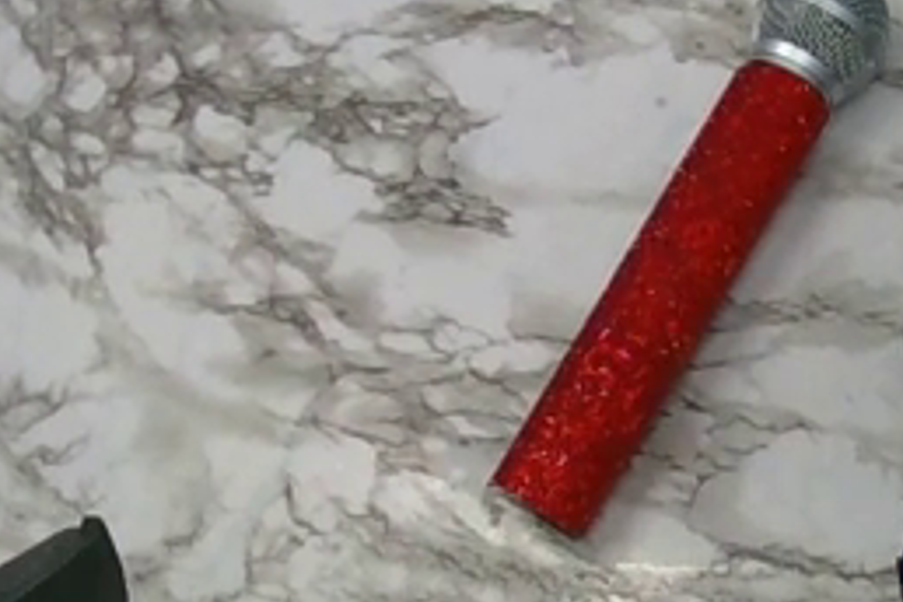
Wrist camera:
If a tracker's offset is estimated x minus true x (rightward positive), and it put the estimate on the red cylinder at x=607, y=393 when the truth was the silver cap at x=824, y=19, is the offset positive or negative? negative
Turn the picture a full 360 degrees. Is the red cylinder at x=607, y=393 now to the right or left of the silver cap at x=824, y=19? left
